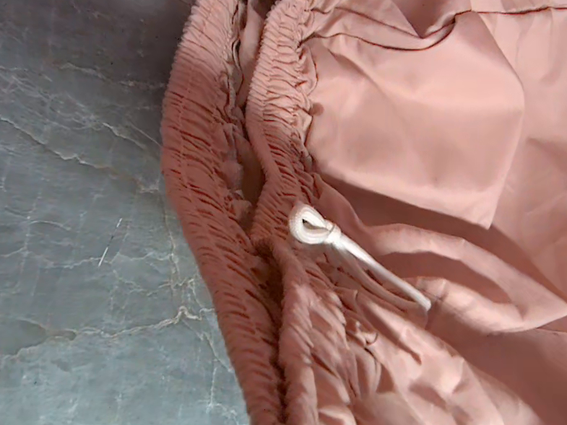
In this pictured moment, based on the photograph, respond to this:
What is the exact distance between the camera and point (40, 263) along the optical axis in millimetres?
244

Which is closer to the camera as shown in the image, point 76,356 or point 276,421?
point 276,421

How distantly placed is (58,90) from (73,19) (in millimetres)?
36

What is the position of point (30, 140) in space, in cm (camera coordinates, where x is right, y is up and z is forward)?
(-12.5, 3.4, 24.0)

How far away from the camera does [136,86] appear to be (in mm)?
262

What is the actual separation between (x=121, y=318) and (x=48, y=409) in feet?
0.17

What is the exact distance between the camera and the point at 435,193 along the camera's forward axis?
0.32m

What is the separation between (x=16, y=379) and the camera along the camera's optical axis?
24.0 cm

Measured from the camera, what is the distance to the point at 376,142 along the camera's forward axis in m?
0.30

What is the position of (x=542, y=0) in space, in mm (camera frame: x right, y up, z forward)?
(207, 159, 380)

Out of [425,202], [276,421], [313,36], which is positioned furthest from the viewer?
[425,202]

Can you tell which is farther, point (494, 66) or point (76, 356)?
point (494, 66)

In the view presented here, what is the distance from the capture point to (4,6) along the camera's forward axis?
23.4cm

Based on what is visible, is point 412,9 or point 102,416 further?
point 412,9

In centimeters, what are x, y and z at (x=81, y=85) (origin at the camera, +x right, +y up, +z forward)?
(-10.4, 6.2, 25.0)

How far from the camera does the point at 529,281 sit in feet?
1.09

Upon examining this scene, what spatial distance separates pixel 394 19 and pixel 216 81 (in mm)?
131

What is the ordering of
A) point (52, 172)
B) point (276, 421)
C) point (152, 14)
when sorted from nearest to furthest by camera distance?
point (276, 421) → point (52, 172) → point (152, 14)

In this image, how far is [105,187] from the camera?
25.6cm

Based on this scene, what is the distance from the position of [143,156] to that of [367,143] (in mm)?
132

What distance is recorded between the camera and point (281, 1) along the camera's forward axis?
0.26 metres

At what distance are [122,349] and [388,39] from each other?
0.23 metres

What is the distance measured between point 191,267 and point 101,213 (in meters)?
0.06
